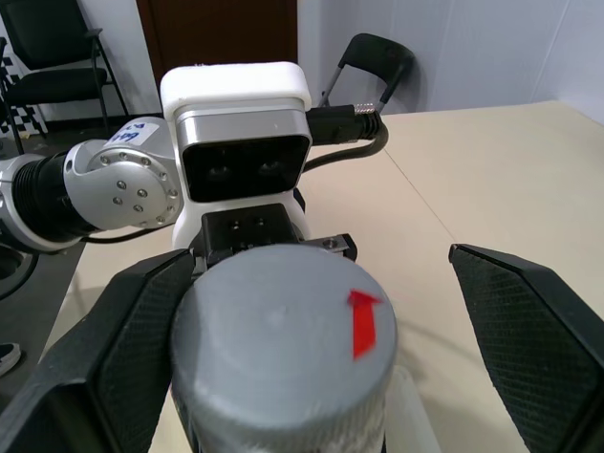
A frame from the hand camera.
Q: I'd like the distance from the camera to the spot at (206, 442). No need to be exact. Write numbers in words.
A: Seventy millimetres
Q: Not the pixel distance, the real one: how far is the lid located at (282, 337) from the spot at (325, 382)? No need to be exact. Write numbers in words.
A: Twelve millimetres
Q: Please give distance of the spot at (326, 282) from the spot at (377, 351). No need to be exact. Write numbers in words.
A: Nineteen millimetres
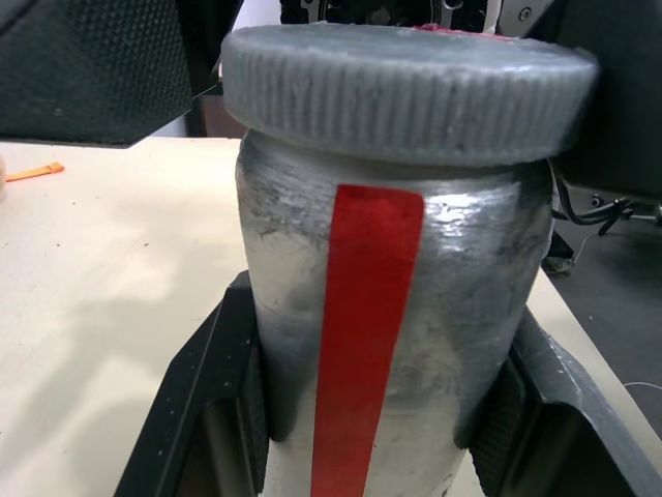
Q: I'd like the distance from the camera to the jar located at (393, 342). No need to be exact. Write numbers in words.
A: Fifty-six millimetres
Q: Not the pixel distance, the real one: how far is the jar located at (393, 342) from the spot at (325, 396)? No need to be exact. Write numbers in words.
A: Fourteen millimetres
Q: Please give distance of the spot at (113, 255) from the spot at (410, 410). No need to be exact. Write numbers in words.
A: Three hundred twenty-eight millimetres
